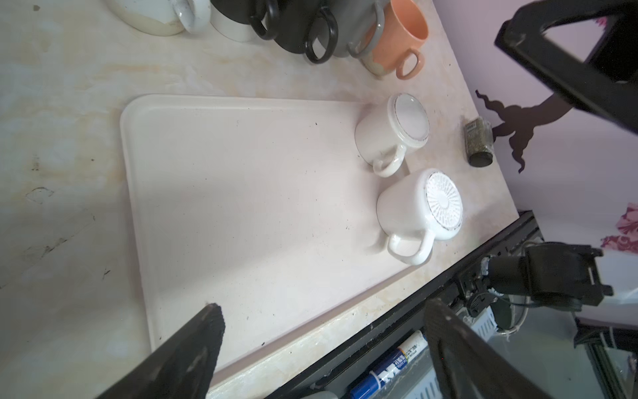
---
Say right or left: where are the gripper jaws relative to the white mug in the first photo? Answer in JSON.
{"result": "right"}
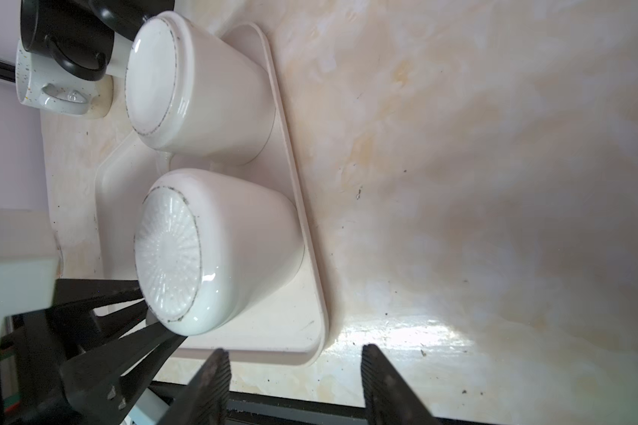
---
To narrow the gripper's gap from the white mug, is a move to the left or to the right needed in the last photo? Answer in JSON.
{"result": "left"}
